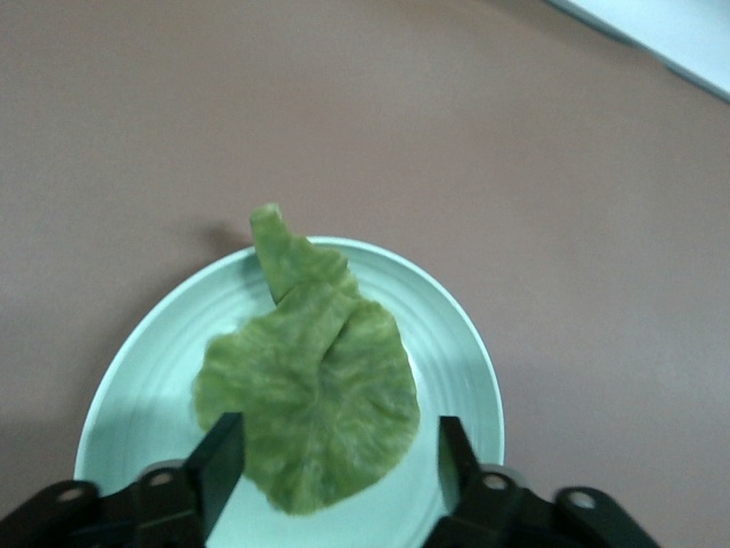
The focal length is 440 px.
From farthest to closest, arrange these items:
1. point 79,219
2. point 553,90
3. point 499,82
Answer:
point 553,90 > point 499,82 > point 79,219

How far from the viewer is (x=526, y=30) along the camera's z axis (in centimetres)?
31.6

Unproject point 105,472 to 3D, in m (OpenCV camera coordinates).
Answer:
(-0.101, 0.074, 0.169)

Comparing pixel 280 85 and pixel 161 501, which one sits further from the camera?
pixel 280 85

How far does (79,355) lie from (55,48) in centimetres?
13.6

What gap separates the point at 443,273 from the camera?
0.865 ft

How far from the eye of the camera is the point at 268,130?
23.0 cm

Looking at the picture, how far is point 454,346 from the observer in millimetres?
233

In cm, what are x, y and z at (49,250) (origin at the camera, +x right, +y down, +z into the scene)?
(-13.5, -1.2, 18.6)

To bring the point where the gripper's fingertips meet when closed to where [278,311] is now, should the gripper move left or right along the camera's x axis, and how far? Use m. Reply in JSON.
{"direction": "left", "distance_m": 0.032}

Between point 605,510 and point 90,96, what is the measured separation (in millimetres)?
246

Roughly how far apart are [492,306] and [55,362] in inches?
8.98

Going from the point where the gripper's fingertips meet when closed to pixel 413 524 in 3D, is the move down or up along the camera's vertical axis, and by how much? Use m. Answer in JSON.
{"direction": "down", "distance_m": 0.063}

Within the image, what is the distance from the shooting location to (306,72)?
0.243 meters

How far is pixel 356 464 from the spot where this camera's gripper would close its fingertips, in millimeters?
59

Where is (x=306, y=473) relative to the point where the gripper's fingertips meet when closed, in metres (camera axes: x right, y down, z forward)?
(-0.019, 0.029, 0.043)

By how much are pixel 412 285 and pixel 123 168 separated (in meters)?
0.147

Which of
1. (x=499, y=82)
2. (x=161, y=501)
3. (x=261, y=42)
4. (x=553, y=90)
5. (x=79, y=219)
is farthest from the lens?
(x=553, y=90)

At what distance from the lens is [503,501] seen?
0.104 m

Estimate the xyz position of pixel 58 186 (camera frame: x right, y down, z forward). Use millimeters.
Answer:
(-134, -40, 190)

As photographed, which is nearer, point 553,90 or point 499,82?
point 499,82

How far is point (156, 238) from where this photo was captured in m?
0.203

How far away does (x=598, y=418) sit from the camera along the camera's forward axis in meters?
0.301

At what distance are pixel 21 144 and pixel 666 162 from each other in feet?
1.425

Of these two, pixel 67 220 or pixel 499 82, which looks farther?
pixel 499 82

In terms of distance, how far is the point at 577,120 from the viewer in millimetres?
326

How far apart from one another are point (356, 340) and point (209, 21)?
0.179 m
